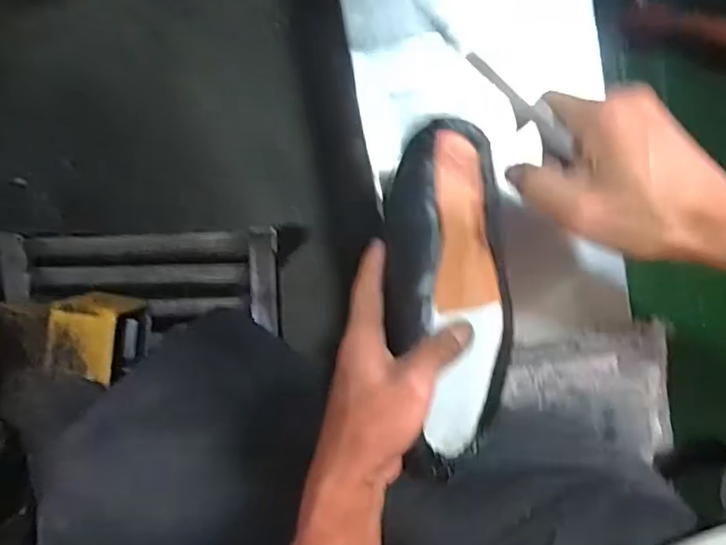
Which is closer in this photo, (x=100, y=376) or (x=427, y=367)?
(x=427, y=367)

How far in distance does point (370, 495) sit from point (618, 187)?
0.23m

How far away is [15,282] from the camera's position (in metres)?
1.06

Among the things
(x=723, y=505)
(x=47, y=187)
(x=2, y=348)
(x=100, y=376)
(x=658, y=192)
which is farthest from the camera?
(x=47, y=187)

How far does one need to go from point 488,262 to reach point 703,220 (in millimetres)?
165

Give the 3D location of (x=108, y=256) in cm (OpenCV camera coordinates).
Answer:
(-44.4, -2.4, 111.6)

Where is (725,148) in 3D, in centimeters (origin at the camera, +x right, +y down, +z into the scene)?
(36.5, -12.4, 53.6)

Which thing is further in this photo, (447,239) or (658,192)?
(447,239)

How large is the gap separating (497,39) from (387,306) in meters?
0.28

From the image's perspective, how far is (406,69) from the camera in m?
0.53

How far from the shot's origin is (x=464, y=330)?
391 millimetres

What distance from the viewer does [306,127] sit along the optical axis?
1284 mm

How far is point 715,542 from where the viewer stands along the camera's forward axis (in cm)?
32.2

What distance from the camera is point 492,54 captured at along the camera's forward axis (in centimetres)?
52.8

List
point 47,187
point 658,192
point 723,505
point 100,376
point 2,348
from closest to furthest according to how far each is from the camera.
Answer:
point 658,192 < point 723,505 < point 100,376 < point 2,348 < point 47,187

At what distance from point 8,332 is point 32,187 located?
0.35 meters

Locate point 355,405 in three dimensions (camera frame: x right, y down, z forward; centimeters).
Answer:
(-0.2, 8.4, 35.8)

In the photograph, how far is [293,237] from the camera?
50.50 inches

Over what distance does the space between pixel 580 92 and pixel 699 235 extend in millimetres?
284

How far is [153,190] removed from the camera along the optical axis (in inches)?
50.97

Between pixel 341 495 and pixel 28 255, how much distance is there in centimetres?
91.4

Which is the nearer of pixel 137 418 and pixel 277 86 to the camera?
pixel 137 418

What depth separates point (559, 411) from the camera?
471 millimetres
